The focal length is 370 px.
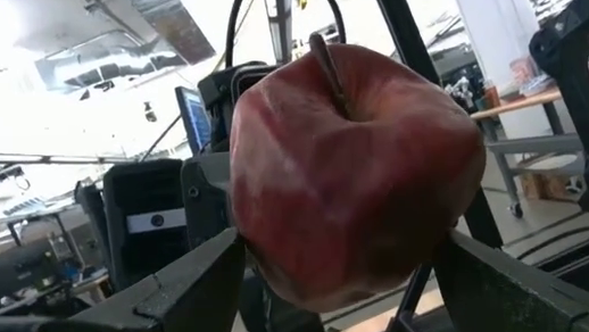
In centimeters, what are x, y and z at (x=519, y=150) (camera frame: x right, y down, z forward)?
(179.7, -12.2, 287.7)

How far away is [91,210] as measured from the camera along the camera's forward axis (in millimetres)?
1072

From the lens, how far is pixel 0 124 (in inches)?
143.90

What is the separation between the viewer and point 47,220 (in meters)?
4.543

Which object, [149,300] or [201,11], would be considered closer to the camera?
[149,300]

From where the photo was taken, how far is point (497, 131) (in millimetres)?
3408

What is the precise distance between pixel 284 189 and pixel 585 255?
0.788 metres

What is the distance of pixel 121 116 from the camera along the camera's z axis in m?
4.505

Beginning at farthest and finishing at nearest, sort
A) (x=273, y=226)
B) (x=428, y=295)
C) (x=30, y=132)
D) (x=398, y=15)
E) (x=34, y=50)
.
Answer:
(x=30, y=132), (x=34, y=50), (x=428, y=295), (x=398, y=15), (x=273, y=226)

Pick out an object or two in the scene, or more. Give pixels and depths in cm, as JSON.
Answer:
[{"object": "apple", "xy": [350, 176], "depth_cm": 8.0}]

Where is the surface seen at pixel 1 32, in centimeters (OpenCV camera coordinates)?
(-240.0, -109.3, 312.2)

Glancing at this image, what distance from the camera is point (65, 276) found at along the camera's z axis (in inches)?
159.00

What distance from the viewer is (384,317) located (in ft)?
2.352

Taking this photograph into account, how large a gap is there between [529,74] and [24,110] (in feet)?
15.298

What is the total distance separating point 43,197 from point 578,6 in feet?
17.609

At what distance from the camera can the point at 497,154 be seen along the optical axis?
322.8 cm

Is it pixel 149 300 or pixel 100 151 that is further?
pixel 100 151

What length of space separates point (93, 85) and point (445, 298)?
4137 mm
